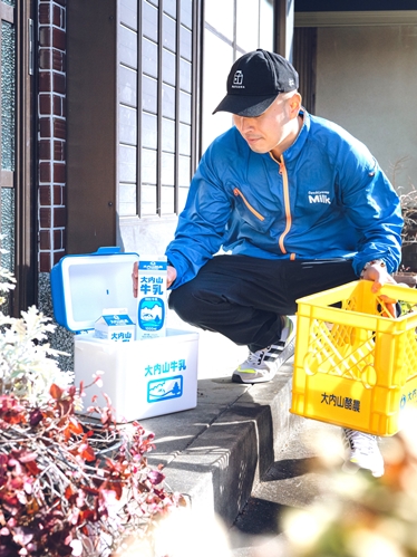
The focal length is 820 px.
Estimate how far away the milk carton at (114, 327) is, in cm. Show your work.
Opposite edges: (94, 324), (134, 324)
Real size ≈ 16.9 cm
Size in pixels = 134 - 94 = 40 px
Distance from the camera = focal length * real size / size in pixels = 820 * 16.9 / 40 = 346.4 cm
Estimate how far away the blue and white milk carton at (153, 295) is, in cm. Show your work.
Opposite edges: (152, 260), (151, 338)
Real size ≈ 33.0 cm
Size in pixels = sqrt((152 - 151)^2 + (338 - 260)^2) = 78 px
Distance from the camera = focal length * real size / size in pixels = 820 * 33.0 / 78 = 346.9 cm
